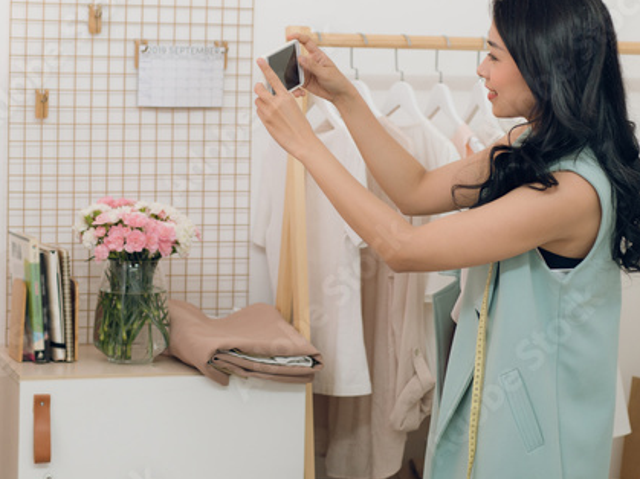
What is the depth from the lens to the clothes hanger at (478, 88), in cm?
330.5
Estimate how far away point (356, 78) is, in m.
3.424
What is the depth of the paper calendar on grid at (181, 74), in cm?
339.6
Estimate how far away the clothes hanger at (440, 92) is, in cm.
330.5
